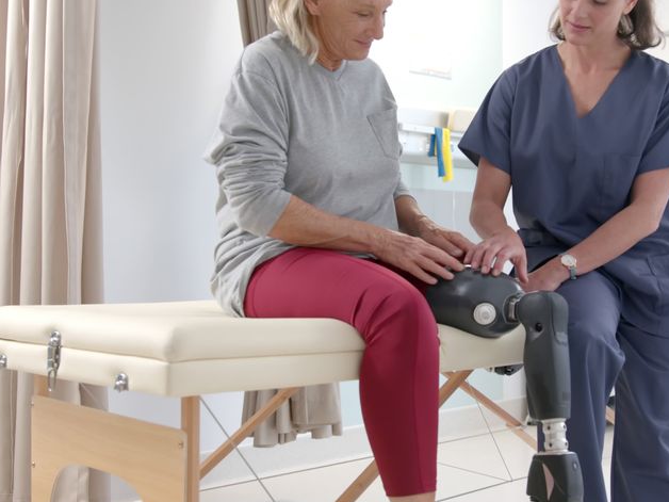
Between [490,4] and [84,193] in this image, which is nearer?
[84,193]

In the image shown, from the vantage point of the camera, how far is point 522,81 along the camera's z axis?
1899mm

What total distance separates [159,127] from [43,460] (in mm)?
1543

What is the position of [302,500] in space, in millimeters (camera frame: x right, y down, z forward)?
(-101, 784, 2910)

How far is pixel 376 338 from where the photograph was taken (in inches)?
53.7

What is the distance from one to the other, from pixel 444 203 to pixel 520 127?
6.76 ft

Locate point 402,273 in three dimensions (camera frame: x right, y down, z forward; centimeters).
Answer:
(13, 4, 169)

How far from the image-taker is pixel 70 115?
230 centimetres

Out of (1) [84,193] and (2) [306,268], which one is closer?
(2) [306,268]

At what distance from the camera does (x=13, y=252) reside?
7.61 ft

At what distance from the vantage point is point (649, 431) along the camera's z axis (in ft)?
5.74

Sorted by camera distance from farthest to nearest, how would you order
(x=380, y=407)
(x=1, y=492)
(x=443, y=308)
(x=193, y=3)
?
(x=193, y=3), (x=1, y=492), (x=443, y=308), (x=380, y=407)

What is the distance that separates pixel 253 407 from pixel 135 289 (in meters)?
0.52

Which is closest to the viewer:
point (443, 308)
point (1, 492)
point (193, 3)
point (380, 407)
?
point (380, 407)

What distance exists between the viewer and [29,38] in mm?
2288

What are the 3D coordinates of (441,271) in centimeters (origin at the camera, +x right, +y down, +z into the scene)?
(18, 3, 157)

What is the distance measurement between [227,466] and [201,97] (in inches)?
47.9

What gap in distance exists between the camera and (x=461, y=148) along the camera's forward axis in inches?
77.2

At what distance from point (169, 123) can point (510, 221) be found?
6.21 ft

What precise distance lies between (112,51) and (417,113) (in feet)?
4.26

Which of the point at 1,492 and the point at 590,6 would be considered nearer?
the point at 590,6

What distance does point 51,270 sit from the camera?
228cm

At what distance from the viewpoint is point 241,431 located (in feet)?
6.78
